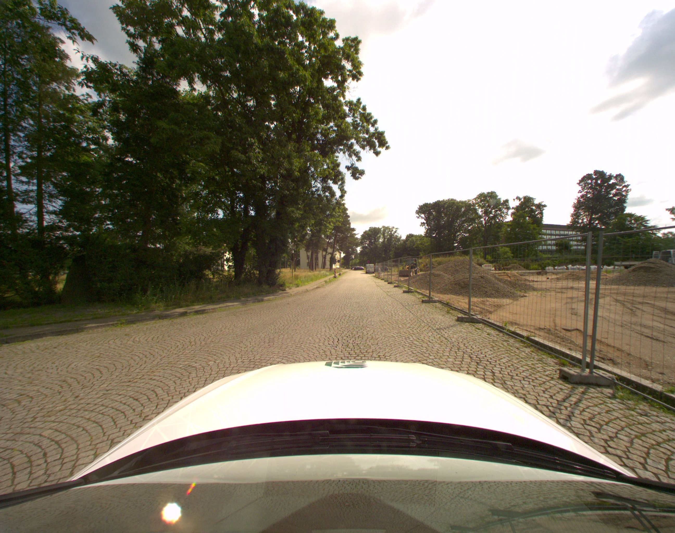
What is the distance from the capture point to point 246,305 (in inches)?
435

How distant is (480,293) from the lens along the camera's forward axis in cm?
1416

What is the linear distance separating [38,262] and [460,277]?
2092cm

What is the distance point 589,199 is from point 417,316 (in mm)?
76561

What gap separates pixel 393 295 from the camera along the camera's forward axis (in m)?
12.5

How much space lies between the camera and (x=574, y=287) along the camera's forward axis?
17659 mm

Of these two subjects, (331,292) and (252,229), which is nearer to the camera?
(331,292)

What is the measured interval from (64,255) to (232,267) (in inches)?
339

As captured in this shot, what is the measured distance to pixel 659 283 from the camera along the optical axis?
17.5 m

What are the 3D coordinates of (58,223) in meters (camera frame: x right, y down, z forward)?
(-12.47, -1.79, 11.10)

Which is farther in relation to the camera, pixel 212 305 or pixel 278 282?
pixel 278 282

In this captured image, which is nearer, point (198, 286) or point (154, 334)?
point (154, 334)

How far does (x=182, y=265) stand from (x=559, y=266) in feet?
182

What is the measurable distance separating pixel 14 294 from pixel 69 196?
484 cm

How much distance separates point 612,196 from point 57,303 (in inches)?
3444

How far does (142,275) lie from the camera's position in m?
12.4

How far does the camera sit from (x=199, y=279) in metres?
14.7

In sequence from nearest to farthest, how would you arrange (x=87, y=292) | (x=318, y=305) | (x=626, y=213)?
1. (x=318, y=305)
2. (x=87, y=292)
3. (x=626, y=213)

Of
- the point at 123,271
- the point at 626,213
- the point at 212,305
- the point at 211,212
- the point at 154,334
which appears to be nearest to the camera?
the point at 154,334

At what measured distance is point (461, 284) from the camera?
1546 cm

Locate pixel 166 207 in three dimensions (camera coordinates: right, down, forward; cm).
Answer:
(-922, -297, 1321)

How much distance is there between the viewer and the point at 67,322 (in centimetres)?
785

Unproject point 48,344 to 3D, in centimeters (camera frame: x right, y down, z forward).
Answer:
(-664, 177, 570)
